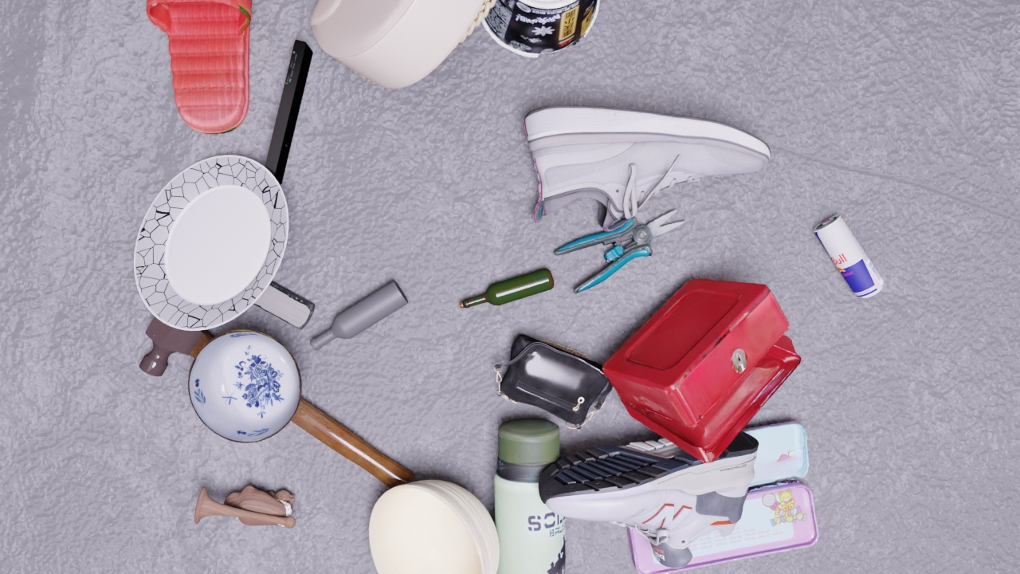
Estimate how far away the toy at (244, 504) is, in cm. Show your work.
Edge pixels: (196, 502), (292, 508)
Real size parallel to the image plane ~ 10.3 cm
Apparent size = sqrt((292 - 196)**2 + (508 - 502)**2) = 96 px
Focal length ~ 730 px
Distance from the camera = focal length * real size / apparent size = 730 * 10.3 / 96 = 78.3 cm
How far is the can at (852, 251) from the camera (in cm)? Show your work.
Edge pixels: (824, 219), (874, 295)
Real size parallel to the image plane ~ 10.2 cm
Apparent size = sqrt((874 - 824)**2 + (295 - 219)**2) = 91 px
Distance from the camera = focal length * real size / apparent size = 730 * 10.2 / 91 = 81.8 cm
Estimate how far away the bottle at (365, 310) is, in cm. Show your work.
Edge pixels: (311, 346), (402, 290)
Real size parallel to the image plane ~ 11.5 cm
Apparent size = sqrt((402 - 311)**2 + (346 - 290)**2) = 107 px
Distance from the camera = focal length * real size / apparent size = 730 * 11.5 / 107 = 78.5 cm
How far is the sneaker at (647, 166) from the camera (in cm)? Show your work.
Edge pixels: (530, 155), (770, 155)
Real size parallel to the image plane ~ 25.4 cm
Apparent size = 770 - 530 = 240 px
Distance from the camera = focal length * real size / apparent size = 730 * 25.4 / 240 = 77.3 cm
